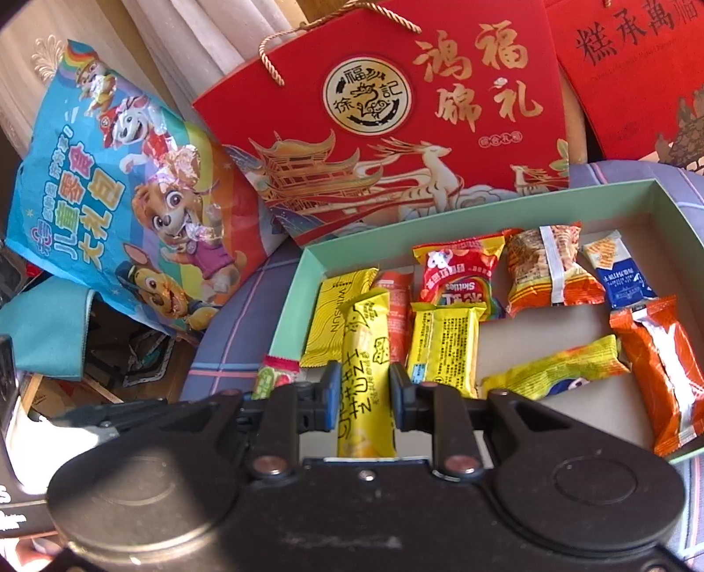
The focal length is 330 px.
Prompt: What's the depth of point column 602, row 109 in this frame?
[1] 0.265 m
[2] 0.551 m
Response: 1

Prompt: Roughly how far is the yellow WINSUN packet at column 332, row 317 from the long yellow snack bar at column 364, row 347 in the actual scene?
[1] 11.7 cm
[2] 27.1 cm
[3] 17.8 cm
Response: 3

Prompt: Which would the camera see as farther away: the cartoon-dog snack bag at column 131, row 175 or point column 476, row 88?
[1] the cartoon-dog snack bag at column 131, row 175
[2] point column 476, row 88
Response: 1

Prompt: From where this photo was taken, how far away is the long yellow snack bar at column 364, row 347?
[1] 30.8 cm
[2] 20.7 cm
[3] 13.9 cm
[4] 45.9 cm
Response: 3

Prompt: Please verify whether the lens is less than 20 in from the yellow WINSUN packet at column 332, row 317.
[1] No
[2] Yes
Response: 2

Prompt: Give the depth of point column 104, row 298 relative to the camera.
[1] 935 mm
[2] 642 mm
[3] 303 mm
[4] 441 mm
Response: 4

